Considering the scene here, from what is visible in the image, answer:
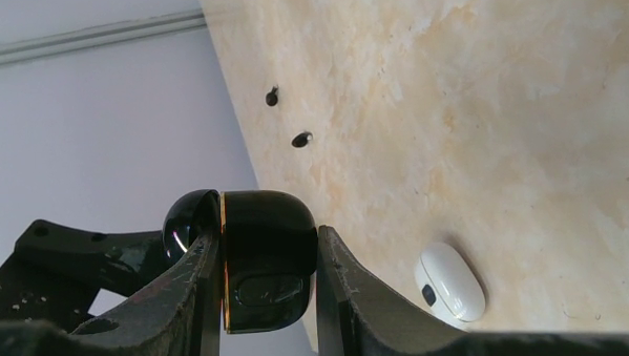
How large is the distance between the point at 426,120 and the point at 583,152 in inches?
4.26

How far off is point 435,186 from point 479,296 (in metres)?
0.07

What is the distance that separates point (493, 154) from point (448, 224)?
0.07 m

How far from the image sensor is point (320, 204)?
0.53 metres

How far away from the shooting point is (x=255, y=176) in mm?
832

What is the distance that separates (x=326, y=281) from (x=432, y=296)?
0.21 m

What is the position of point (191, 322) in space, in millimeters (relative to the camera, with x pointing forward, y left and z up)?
(74, 20, -24)

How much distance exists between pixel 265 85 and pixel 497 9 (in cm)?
42.7

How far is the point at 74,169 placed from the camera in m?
0.81

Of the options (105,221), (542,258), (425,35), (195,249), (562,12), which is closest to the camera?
(195,249)

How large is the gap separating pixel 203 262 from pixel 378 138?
26.6 centimetres

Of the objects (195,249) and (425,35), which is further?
(425,35)

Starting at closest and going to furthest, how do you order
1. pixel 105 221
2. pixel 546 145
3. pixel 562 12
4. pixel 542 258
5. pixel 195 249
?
pixel 195 249
pixel 562 12
pixel 546 145
pixel 542 258
pixel 105 221

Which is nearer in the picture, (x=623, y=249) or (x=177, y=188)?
(x=623, y=249)

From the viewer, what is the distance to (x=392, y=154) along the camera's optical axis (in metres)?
0.35

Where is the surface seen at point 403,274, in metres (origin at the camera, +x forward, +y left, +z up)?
(0.381, -0.073, -0.080)

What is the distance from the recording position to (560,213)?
0.21 m

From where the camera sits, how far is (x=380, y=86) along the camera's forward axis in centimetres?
33.3

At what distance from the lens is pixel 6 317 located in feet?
0.69

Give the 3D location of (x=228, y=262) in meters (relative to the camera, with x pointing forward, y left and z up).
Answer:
(0.110, 0.021, -0.021)

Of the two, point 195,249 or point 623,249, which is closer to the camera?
point 195,249

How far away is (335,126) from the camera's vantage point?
0.43m

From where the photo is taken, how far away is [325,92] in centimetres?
42.9
